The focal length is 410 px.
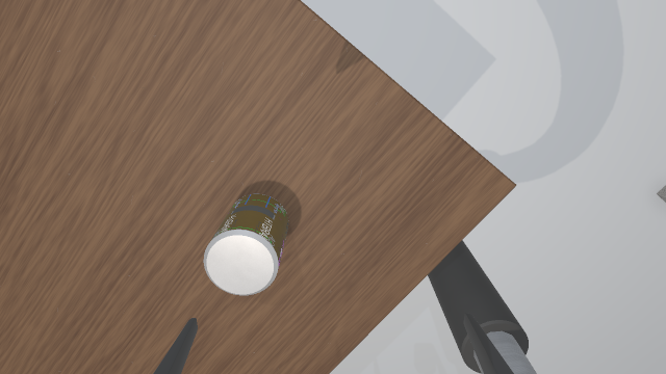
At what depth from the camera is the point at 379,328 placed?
5.244ft

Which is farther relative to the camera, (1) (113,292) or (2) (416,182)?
(1) (113,292)

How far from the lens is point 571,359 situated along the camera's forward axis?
164.9 centimetres

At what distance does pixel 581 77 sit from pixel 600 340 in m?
1.045

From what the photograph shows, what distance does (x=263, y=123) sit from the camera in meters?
0.467

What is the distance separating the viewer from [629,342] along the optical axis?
1.622 meters

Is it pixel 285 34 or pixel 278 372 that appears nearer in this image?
pixel 285 34

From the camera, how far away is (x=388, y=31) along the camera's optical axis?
1248 mm

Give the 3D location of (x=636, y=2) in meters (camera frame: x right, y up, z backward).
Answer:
(0.907, 0.552, -1.223)

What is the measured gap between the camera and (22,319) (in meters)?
0.552

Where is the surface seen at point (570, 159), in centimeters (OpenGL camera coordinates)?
(80.2, 9.3, -137.9)

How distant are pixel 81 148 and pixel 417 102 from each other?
0.391 m

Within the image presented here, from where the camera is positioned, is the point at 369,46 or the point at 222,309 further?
the point at 369,46

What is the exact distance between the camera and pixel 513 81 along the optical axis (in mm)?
1297

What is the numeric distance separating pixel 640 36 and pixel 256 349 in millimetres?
1430

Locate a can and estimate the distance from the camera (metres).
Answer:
(248, 245), 0.395 metres

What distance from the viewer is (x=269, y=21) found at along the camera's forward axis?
43.2 cm

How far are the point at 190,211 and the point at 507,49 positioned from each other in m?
1.140
